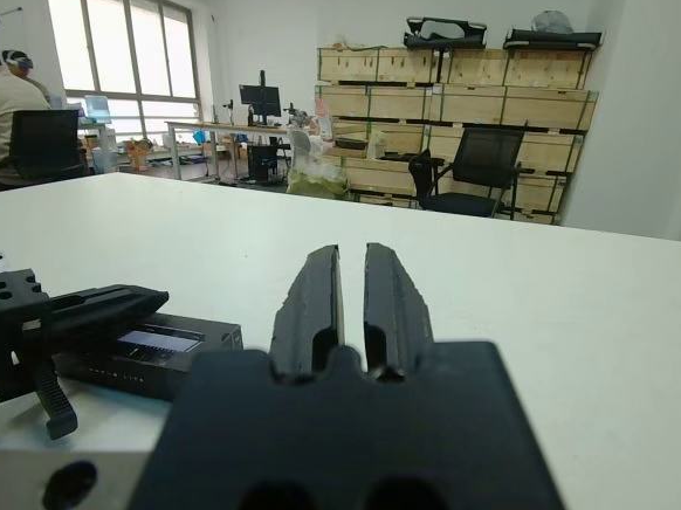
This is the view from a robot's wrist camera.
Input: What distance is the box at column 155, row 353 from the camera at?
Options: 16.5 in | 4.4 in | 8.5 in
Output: 8.5 in
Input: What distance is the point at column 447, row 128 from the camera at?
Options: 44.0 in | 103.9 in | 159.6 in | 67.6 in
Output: 103.9 in
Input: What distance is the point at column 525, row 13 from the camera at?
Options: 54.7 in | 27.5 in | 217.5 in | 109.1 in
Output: 109.1 in
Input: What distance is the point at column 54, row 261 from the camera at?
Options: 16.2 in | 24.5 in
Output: 16.2 in
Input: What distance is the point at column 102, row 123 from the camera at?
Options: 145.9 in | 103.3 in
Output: 145.9 in
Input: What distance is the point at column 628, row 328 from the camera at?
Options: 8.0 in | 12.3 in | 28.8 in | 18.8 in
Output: 12.3 in
